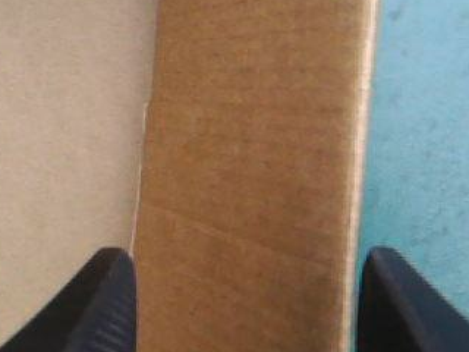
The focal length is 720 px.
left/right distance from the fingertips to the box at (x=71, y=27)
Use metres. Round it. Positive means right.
-0.06
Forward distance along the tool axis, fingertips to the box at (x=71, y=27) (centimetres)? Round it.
15
